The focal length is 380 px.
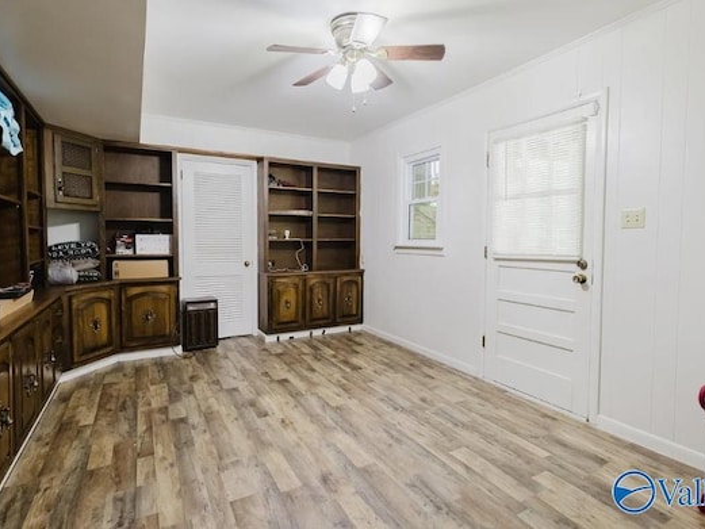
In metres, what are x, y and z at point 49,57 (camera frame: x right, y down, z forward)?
(-1.75, -1.20, 2.16)

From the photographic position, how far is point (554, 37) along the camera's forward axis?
2608mm

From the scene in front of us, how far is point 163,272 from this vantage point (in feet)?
13.0

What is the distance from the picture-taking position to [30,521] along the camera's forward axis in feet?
5.34

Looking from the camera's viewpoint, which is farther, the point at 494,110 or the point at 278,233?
the point at 278,233

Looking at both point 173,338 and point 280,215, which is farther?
point 280,215

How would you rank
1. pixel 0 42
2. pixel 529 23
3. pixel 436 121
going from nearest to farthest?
pixel 0 42
pixel 529 23
pixel 436 121

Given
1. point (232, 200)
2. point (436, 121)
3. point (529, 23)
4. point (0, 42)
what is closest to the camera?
point (0, 42)

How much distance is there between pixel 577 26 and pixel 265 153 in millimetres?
3499

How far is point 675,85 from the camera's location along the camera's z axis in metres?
2.19

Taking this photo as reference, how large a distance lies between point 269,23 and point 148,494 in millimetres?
2731

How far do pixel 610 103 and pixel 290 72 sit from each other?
2.32 metres

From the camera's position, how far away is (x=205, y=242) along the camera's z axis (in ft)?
14.7

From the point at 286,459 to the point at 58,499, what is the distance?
1.09 metres

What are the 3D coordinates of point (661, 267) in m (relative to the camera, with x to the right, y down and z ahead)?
(1.80, 0.02, 2.27)

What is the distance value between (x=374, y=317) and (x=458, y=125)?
2.56 meters

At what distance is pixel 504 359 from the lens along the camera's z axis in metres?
3.23

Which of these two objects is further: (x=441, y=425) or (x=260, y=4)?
(x=441, y=425)

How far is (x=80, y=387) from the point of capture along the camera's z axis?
310 cm

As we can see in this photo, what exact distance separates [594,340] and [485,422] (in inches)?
36.3

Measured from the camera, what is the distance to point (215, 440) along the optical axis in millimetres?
2353

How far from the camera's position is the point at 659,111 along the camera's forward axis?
7.41 feet

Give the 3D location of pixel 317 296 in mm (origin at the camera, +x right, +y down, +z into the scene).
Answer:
(-456, 418, 4881)
